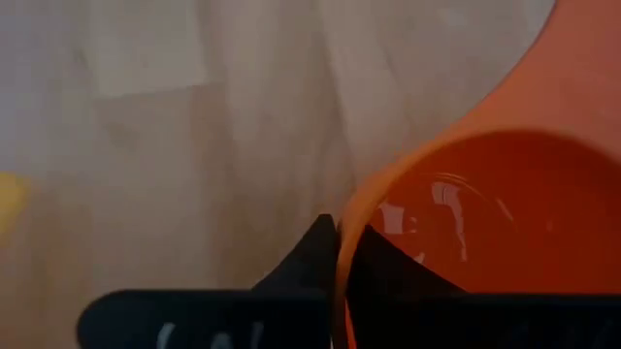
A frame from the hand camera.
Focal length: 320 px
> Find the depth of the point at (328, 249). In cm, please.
7.7 centimetres
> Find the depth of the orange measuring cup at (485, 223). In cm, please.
12.8 centimetres
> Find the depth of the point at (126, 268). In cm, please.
11.3 centimetres
